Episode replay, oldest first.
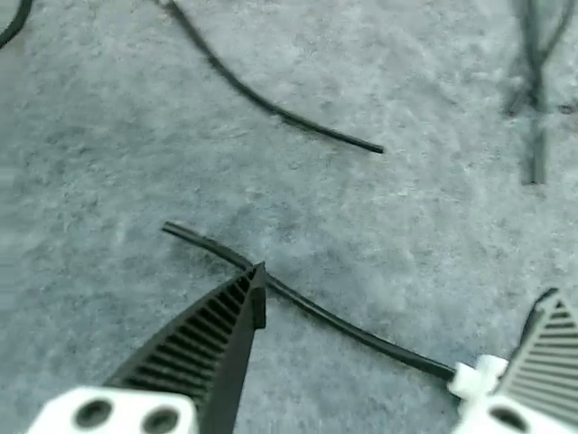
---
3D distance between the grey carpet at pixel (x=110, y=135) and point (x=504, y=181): 17.8 centimetres
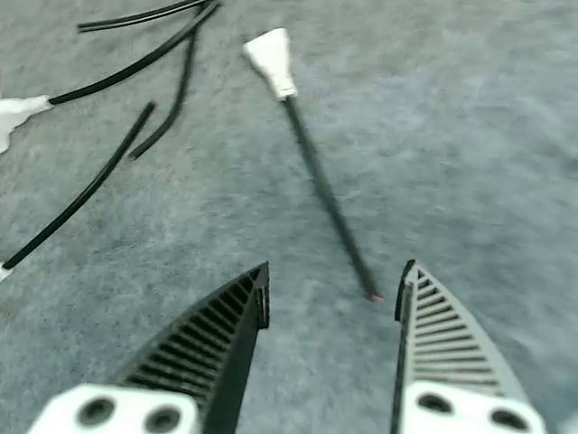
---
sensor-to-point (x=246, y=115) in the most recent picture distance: 23.4 centimetres
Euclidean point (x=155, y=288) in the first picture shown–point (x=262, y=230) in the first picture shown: 5.1 centimetres
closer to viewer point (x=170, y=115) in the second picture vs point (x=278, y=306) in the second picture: point (x=278, y=306) in the second picture
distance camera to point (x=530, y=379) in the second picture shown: 17.2 centimetres
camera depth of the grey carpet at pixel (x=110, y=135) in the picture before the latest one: 19.0 centimetres
